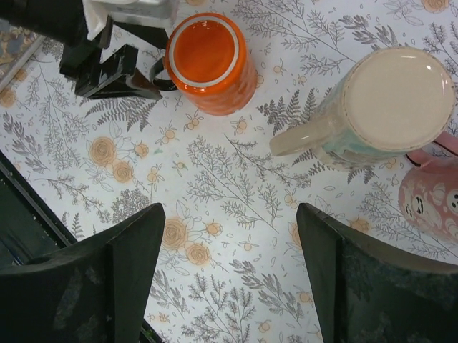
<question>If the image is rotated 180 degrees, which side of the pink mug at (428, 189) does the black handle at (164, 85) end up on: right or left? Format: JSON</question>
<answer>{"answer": "right"}</answer>
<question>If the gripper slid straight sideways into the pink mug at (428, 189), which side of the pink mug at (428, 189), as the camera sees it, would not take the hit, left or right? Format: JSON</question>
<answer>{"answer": "right"}</answer>
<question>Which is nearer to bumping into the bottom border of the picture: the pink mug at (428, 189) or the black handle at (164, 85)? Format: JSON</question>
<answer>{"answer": "the pink mug"}</answer>
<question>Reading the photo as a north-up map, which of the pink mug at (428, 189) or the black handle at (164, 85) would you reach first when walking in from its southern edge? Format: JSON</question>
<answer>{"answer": "the pink mug"}</answer>
